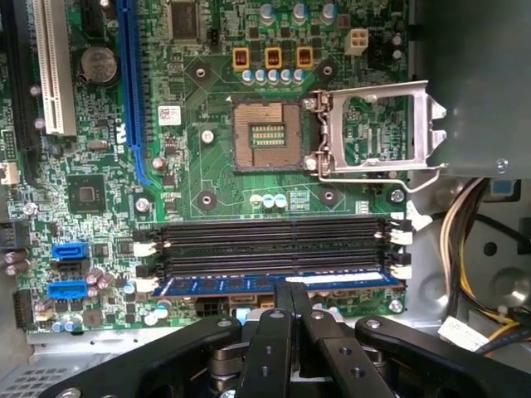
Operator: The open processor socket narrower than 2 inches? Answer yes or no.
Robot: Yes
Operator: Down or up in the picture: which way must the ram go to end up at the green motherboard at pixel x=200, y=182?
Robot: Up
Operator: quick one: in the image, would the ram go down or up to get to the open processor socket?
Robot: Up
